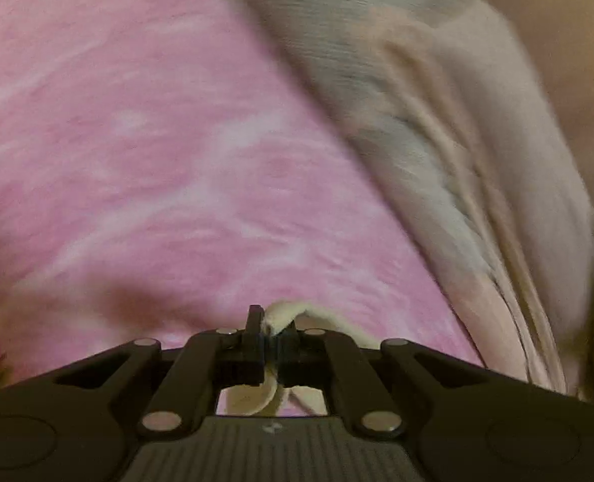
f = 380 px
Give the depth of point <186, 250> relative to the camera. Reply in plain English. Along the camera's viewing axis, point <186, 250> is 0.302 m out.
If I'm looking through this camera, how far away is the pink blanket @ <104, 129>? Reply in plain English. The camera sees the pink blanket @ <104, 129> at a depth of 0.274 m.
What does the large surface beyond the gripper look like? It is a pink surface mottled with paler, whitish streaks, and it looks like soft cloth.
Please tell me the depth of point <184, 448> as seen from the camera. Reply in plain English. From the look of it, point <184, 448> is 0.054 m from the camera.
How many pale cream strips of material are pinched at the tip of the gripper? There is one pale cream strip held at the gripper's tip.
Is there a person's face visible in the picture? No, there is no face in view.
